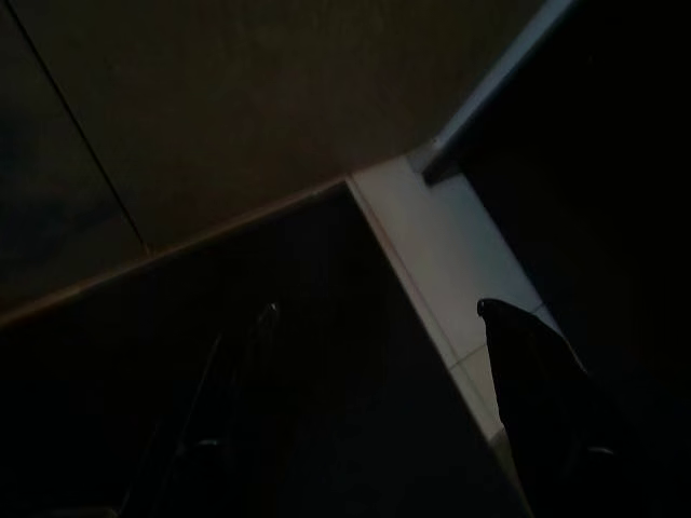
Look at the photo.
the point at 433,272 z-depth = 85.7 cm
depth to the point at 273,230 = 80.1 cm
camera depth of the point at 54,123 = 35.8 cm
the point at 51,304 → the point at 273,230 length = 36.8 cm
further back: the point at 51,304 or the point at 82,218 = the point at 51,304
the point at 487,245-the point at 247,189 closer to camera = the point at 247,189
